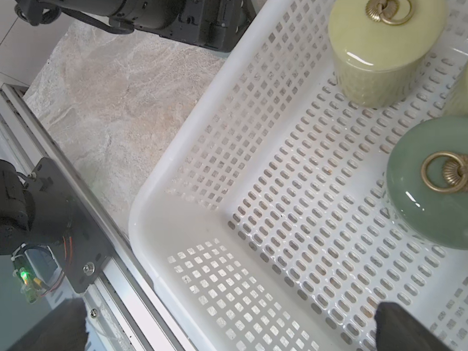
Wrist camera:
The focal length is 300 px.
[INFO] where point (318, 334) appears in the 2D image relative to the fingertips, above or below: Below.
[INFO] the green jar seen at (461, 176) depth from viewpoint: 184 mm.
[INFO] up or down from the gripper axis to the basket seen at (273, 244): Down.
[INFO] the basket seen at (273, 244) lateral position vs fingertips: Right 44 mm.
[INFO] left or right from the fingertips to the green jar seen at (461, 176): Right.
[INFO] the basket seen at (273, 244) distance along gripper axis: 177 mm.
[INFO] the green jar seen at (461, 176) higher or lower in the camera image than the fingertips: Higher.
